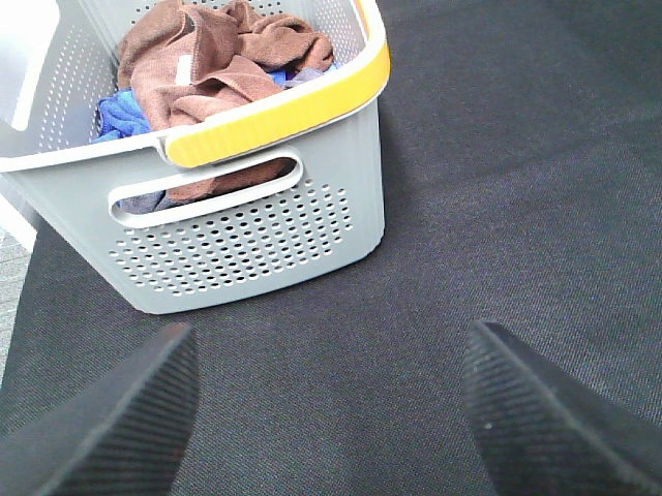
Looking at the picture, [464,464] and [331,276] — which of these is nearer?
[464,464]

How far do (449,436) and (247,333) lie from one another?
171 millimetres

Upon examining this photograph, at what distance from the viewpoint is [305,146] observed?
1.024ft

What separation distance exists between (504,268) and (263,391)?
0.695ft

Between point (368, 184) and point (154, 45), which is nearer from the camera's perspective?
point (368, 184)

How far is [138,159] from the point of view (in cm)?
28.5

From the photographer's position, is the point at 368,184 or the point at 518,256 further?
the point at 518,256

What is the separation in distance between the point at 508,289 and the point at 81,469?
375 millimetres

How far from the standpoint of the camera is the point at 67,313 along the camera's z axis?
0.454 metres

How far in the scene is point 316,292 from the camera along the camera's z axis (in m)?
0.426

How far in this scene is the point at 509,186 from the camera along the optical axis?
465 millimetres

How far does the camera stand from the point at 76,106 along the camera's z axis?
1.539 ft

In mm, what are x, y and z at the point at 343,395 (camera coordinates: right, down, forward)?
(11, 122, 367)

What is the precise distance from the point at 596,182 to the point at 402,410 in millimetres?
266

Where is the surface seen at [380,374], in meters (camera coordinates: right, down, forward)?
(0.037, 0.109, 0.373)

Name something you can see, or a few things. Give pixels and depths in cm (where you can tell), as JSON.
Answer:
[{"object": "grey basket", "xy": [259, 243], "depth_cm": 37.1}, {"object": "towel", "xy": [211, 65]}]

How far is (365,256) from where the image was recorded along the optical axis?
1.447 feet

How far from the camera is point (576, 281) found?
395 millimetres
